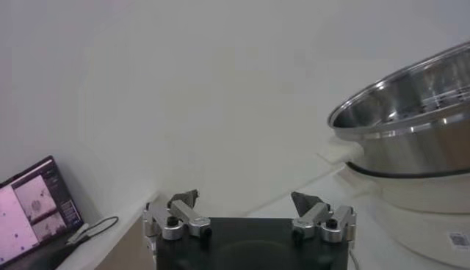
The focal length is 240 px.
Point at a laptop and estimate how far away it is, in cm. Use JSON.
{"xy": [40, 215], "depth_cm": 72.3}
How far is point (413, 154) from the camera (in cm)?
27.6
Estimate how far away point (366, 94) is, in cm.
47.0
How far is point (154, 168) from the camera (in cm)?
73.5
